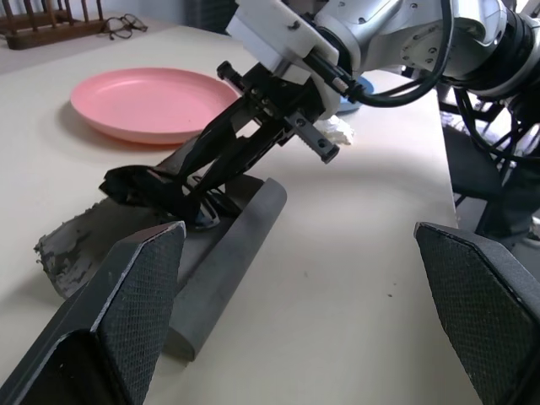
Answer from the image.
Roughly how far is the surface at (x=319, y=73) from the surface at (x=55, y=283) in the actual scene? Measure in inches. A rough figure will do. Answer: 7 inches
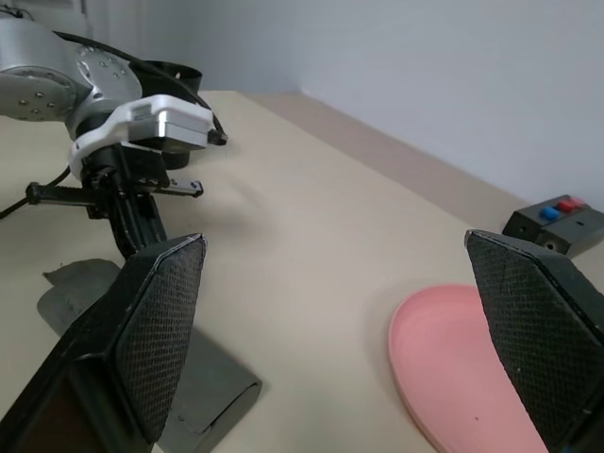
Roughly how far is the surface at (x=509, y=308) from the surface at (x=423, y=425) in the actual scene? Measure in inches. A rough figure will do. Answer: 8 inches
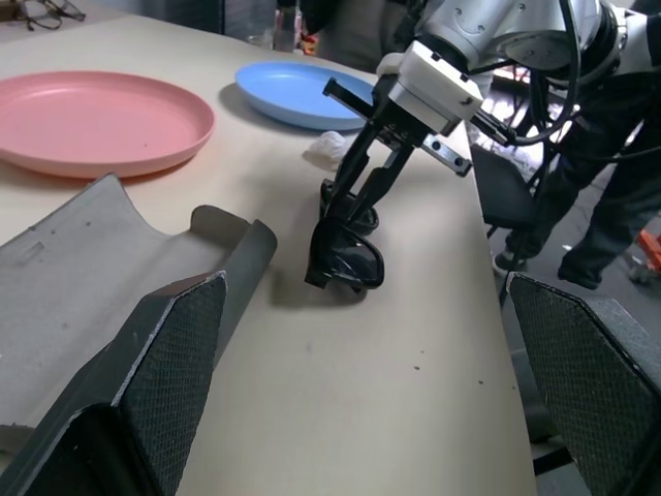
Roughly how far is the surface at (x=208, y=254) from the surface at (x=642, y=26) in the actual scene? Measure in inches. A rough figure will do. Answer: 15 inches
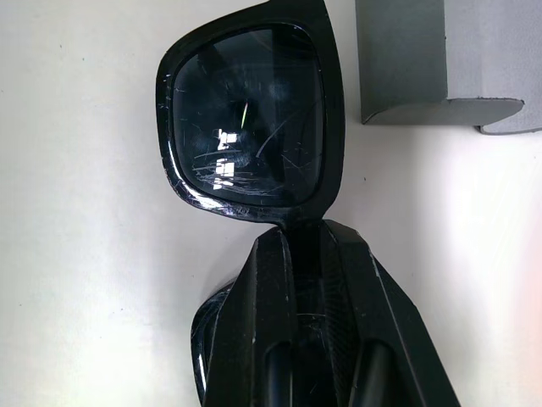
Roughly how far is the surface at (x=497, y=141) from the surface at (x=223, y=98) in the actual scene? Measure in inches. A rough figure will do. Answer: 5 inches
